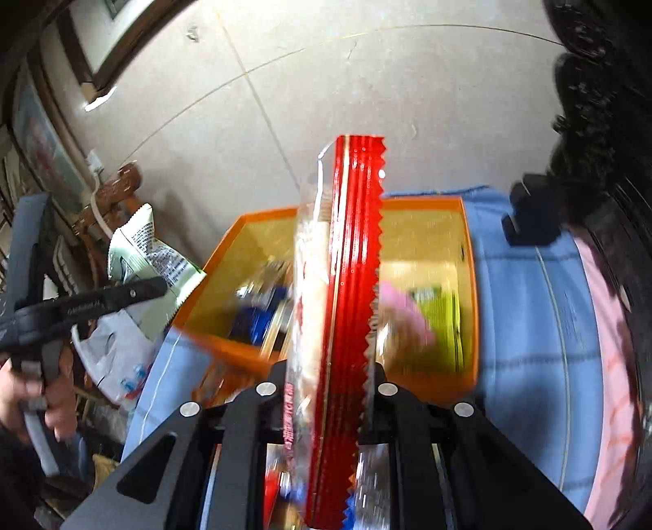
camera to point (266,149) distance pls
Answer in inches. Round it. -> 16 in from the camera.
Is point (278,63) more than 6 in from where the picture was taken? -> Yes
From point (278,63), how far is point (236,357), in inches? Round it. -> They're about 16 in apart.
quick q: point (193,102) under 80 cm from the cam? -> Yes
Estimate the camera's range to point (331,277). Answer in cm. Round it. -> About 7 cm.
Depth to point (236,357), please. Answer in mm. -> It's roughly 231 mm from the lens.
